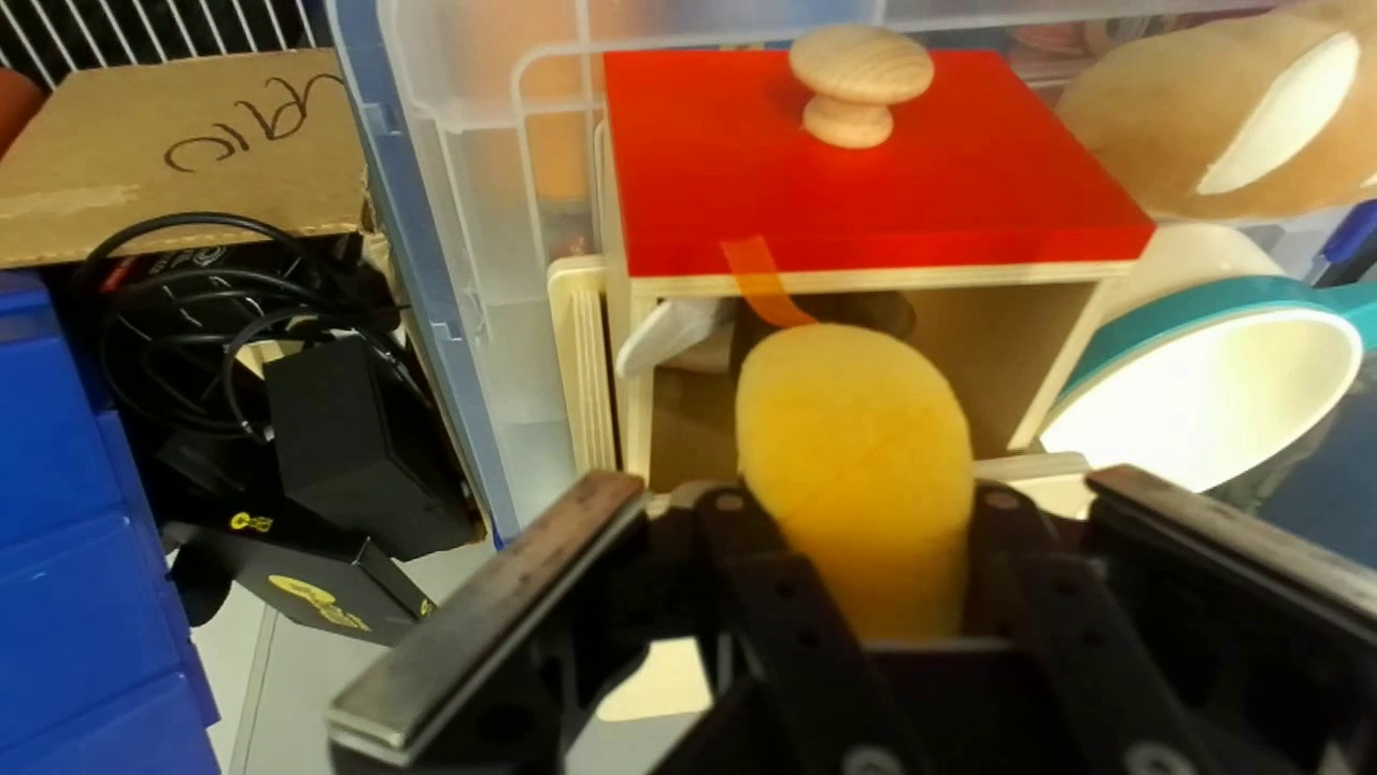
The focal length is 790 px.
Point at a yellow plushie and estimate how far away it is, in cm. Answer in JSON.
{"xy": [855, 452], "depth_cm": 12.8}
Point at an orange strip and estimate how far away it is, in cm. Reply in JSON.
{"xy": [767, 282], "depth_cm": 16.6}
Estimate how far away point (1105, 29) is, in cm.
23.8
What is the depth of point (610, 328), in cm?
25.0
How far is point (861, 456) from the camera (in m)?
0.13
